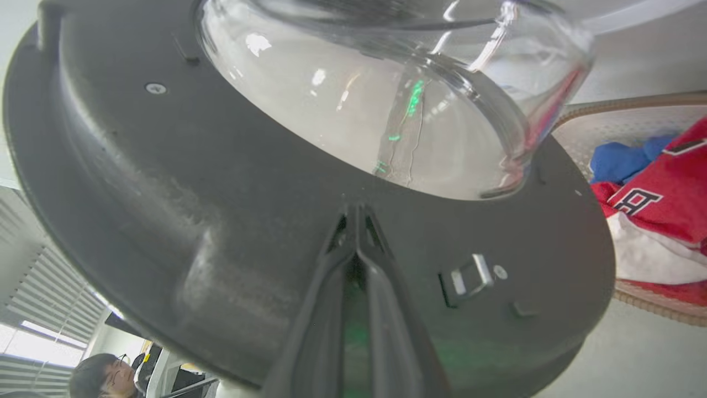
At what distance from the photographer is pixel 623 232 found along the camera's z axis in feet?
1.130

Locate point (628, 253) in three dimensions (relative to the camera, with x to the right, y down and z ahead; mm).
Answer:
(364, 76, 341)

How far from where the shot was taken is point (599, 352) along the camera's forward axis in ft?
1.379

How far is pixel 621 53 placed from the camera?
1.058ft

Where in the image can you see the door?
(221,194)

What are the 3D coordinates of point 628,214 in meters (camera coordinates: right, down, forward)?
(0.355, 0.024, 0.333)

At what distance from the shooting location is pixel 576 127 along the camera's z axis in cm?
41.7

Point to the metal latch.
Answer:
(469, 276)

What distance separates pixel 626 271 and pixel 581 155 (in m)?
0.202

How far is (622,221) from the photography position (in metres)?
0.343

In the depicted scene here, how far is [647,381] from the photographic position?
35.7 cm

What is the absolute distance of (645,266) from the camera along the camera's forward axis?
330 millimetres

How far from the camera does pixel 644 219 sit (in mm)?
318

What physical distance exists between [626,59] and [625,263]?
0.265 meters
